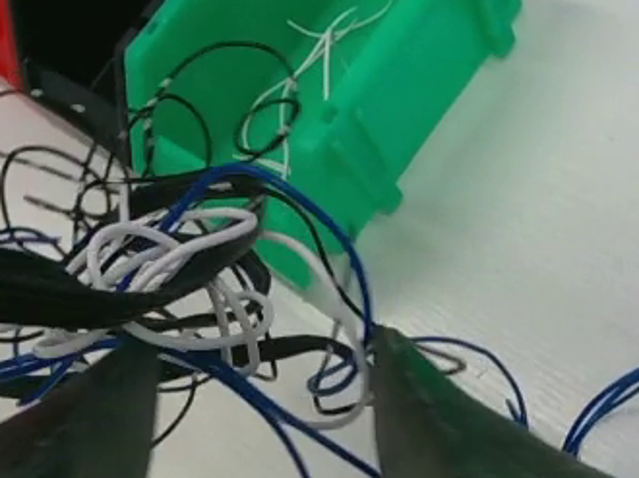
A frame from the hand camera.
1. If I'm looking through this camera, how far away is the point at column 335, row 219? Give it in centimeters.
~32.5 cm
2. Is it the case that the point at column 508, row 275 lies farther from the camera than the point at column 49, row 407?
yes
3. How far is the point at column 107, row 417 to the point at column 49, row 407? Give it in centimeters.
~0.8 cm
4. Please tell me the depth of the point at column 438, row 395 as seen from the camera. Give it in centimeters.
~10.5 cm
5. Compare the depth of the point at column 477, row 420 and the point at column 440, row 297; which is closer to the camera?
the point at column 477, row 420
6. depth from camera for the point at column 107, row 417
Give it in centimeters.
~10.4 cm
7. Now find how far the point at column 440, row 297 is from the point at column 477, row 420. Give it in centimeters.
~22.4 cm
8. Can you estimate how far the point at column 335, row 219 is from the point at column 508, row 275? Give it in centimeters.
~7.4 cm
